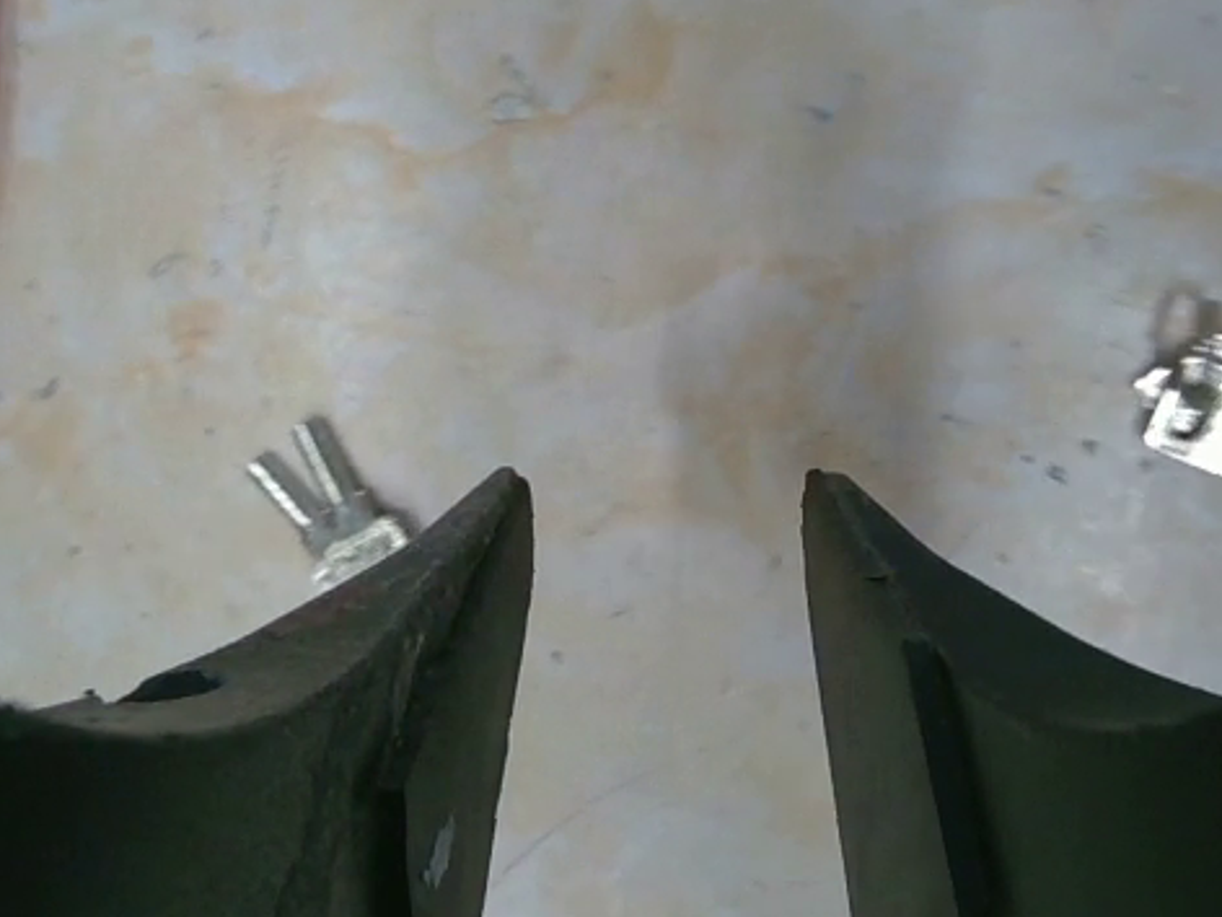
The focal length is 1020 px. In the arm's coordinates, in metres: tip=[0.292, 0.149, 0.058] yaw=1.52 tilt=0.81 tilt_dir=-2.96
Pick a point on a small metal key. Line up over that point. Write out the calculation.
Small metal key: pixel (332, 511)
Where the gripper would land: (732, 434)
Error right in the image ≈ -0.086 m
Error up in the image ≈ -0.021 m
Image right, in the arm's axes = (cos(yaw), sin(yaw)) = (cos(1.52), sin(1.52)) = (0.051, 0.999)
Image up, in the arm's axes = (-sin(yaw), cos(yaw)) = (-0.999, 0.051)
Move = error right × image right + error up × image up = -0.086 × (0.051, 0.999) + (-0.021) × (-0.999, 0.051) = (0.017, -0.087) m
New position = tip + move = (0.292, 0.149) + (0.017, -0.087) = (0.309, 0.062) m
Distance to move = √(0.017² + (-0.087)²) = 0.089 m
Already lined up (within 0.02 m)? 0.089 ≥ 0.02, so no
